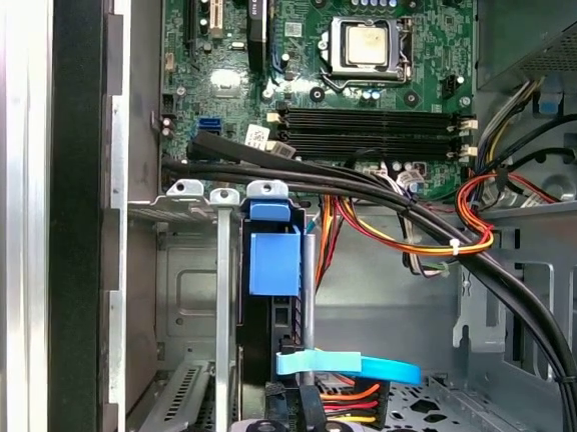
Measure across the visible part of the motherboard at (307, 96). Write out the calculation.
Physical size ≈ 24.3 cm
Edge pixels: (162, 95), (472, 99)
Apparent size = sqrt((472 - 162)^2 + (99 - 95)^2) = 310 px
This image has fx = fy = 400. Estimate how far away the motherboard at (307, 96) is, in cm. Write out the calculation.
Distance from the camera = focal length * physical size / apparent size = 400 * 24.3 / 310 = 31.4 cm
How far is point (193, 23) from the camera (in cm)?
30.1
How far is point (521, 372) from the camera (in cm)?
25.4
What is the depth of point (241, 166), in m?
0.241
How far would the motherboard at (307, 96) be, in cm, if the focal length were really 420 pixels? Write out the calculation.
Distance from the camera = focal length * physical size / apparent size = 420 * 24.3 / 310 = 32.9 cm
